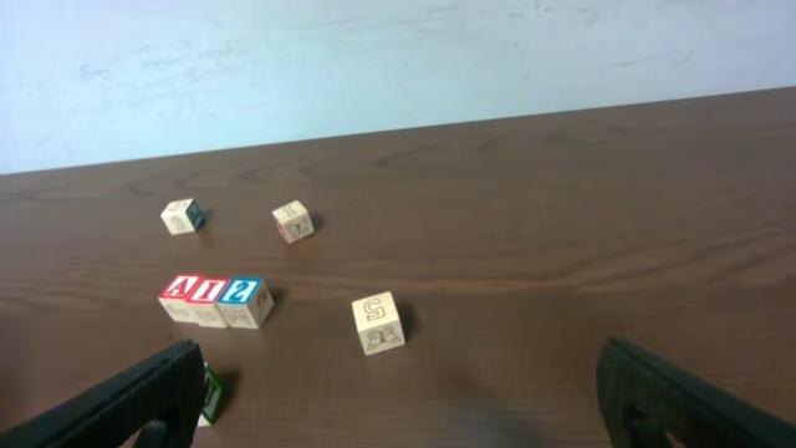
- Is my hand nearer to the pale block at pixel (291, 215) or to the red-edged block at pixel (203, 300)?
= red-edged block
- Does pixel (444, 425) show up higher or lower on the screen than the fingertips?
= lower
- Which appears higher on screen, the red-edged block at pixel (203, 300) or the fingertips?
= the red-edged block at pixel (203, 300)
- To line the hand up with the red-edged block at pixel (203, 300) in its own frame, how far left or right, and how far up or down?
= left by 15.7 cm, down by 12.3 cm
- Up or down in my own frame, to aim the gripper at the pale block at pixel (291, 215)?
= down
